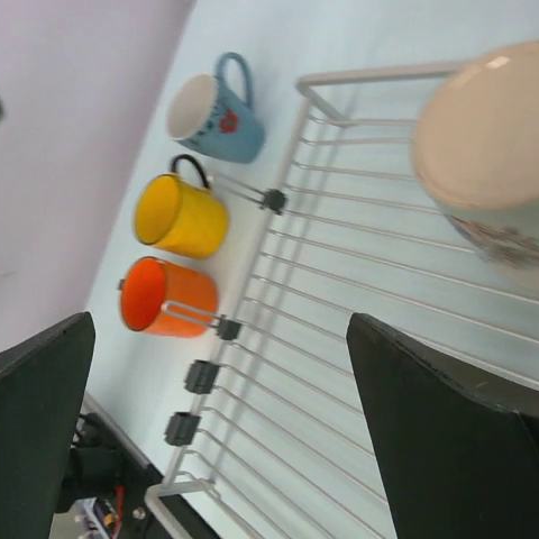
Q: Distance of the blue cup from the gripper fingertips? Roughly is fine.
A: approx. 36 cm
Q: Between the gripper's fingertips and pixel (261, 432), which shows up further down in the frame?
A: pixel (261, 432)
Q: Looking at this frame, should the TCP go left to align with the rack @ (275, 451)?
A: nope
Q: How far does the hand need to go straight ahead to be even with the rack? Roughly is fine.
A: approx. 5 cm
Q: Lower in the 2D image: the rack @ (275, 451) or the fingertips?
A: the rack @ (275, 451)
